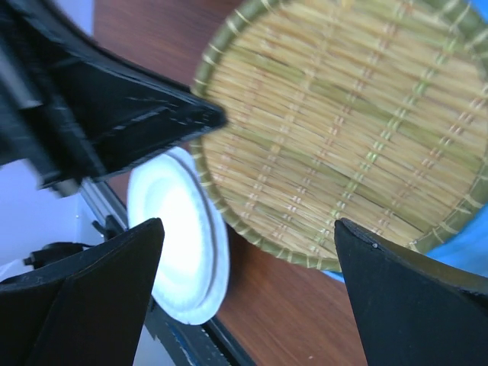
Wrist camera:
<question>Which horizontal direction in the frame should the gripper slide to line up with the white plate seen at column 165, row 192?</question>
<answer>left</answer>
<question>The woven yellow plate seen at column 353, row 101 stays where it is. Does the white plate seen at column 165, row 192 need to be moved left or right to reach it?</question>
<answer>right</answer>
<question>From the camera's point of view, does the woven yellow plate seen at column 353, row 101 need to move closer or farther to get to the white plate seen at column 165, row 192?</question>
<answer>farther</answer>
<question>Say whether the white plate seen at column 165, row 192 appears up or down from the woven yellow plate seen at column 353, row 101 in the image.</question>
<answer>down</answer>
